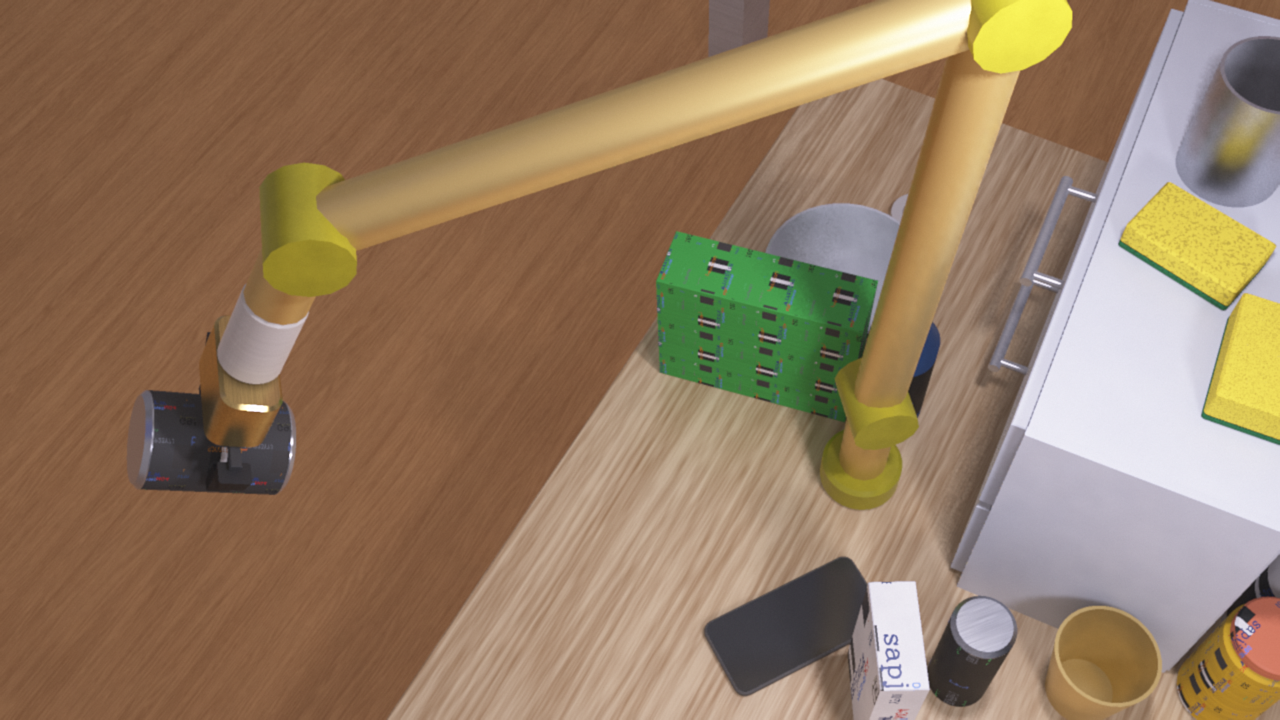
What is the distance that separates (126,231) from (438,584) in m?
1.009

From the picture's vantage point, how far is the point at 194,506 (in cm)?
220.1

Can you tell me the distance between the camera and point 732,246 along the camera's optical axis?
1.208 metres

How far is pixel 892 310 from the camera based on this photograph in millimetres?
991

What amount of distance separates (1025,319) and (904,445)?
20.4 centimetres

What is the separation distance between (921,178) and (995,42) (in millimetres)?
150

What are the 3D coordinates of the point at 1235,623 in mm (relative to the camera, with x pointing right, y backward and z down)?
(471, -1019, 208)

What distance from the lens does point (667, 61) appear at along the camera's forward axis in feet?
8.936

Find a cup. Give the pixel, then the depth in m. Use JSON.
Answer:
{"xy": [1101, 664], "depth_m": 1.139}

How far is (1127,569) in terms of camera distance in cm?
103.3

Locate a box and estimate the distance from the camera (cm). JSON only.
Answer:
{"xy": [888, 654], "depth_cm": 99.0}

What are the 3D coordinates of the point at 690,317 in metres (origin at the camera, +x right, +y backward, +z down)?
(0.048, -1.223, -0.040)

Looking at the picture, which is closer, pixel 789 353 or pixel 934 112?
pixel 934 112

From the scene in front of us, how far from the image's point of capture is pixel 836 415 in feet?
4.210

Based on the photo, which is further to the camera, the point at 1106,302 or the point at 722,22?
the point at 722,22

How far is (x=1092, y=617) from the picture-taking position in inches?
43.04

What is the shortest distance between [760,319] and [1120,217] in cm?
32.2

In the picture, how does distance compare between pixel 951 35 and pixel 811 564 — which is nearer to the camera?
pixel 951 35

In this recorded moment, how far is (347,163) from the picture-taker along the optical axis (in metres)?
2.602
